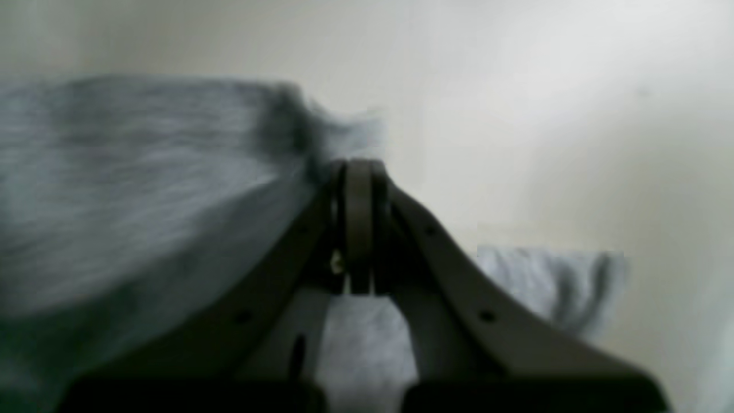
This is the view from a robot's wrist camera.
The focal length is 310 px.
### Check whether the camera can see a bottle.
No

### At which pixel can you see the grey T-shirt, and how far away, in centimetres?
(126, 183), 11.2 cm

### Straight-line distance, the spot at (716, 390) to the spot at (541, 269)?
About 19.4 cm

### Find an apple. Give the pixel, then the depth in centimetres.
Not visible

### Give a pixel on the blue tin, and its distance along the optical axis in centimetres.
Not in this picture

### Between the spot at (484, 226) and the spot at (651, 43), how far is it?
About 10.9 cm

